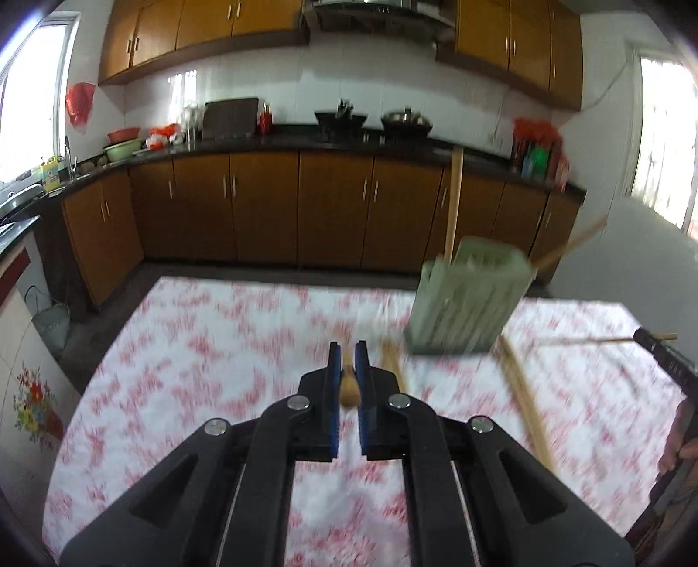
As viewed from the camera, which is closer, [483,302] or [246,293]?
[483,302]

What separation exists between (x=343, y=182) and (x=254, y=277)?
0.743 m

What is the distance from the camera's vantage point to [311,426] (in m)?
0.072

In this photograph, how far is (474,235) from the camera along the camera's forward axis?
4.845 ft

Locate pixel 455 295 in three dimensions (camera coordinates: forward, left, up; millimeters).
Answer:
(271, -116, -12)

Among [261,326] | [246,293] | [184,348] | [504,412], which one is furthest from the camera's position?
[246,293]

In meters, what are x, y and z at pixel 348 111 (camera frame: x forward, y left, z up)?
(1.185, -0.005, 0.904)

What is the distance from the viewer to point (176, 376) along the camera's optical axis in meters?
0.258

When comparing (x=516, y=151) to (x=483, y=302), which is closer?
(x=483, y=302)

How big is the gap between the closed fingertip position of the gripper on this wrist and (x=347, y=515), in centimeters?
16.6

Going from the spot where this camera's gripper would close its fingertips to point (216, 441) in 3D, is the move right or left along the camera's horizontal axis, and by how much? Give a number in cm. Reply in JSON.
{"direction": "left", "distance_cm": 3.6}

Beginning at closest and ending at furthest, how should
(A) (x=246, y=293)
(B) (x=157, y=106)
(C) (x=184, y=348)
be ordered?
(C) (x=184, y=348)
(A) (x=246, y=293)
(B) (x=157, y=106)

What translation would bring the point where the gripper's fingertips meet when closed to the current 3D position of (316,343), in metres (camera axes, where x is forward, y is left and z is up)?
(0.205, 0.040, -0.041)

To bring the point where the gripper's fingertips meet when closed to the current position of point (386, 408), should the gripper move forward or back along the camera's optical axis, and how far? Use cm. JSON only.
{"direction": "back", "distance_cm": 5.2}

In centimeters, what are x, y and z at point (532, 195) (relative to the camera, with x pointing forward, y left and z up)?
(131.0, -115.1, 55.5)

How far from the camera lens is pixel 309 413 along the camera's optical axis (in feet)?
0.249

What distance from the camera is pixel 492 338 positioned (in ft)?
1.059

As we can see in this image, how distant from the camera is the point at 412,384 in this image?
0.294 metres

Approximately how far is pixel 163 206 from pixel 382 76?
64.80 inches

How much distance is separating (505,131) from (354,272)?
5.363ft

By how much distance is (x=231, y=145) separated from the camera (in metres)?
1.187

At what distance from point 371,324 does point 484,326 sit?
0.515 feet

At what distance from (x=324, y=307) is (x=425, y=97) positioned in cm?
181.7

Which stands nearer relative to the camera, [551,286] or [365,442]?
[365,442]

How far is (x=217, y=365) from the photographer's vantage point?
0.929 feet

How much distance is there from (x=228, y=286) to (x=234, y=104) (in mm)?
1700

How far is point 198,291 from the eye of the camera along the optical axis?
0.392 m
